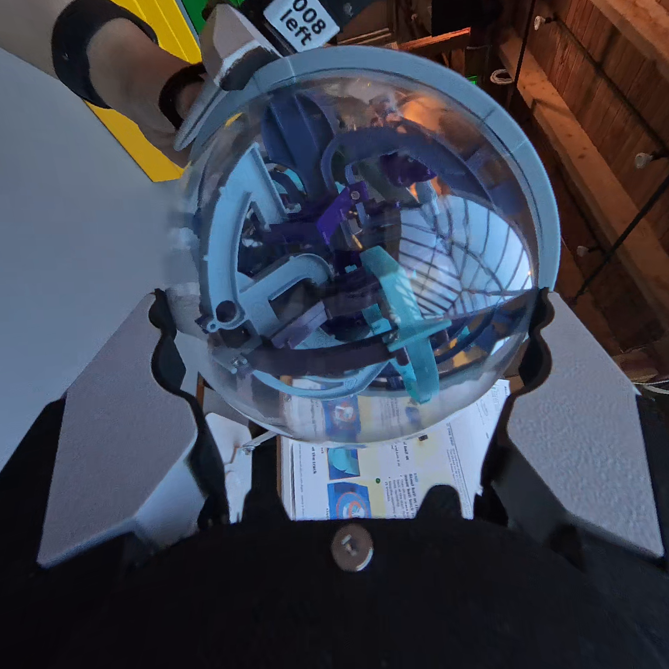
The depth of the white table at (29,223) exceeds that of the maze ball at (365,245) by 24 centimeters.
Of the spot at pixel (245,43) and the printed instruction sheet at (383,477), the one sitting further away is the printed instruction sheet at (383,477).
The distance between the lens and the spot at pixel (448,280) is 11 centimeters.
